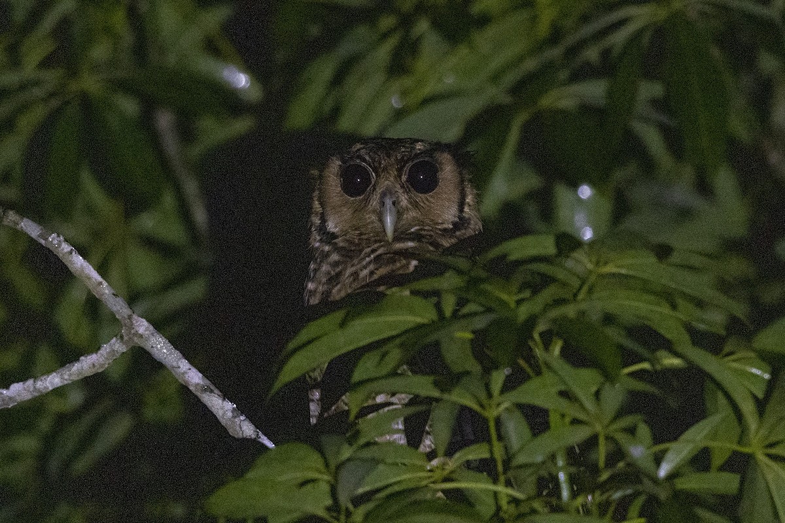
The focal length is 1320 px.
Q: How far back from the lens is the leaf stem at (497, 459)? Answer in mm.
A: Somewhere near 780 mm.
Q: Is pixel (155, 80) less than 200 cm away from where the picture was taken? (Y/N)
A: Y
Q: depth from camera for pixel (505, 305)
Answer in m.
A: It's 0.752 m away.
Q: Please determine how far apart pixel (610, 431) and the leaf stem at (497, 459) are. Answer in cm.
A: I get 7.0 cm.
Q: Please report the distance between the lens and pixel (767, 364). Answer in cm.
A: Around 80.5 cm.
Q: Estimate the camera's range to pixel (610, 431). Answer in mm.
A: About 785 mm from the camera.
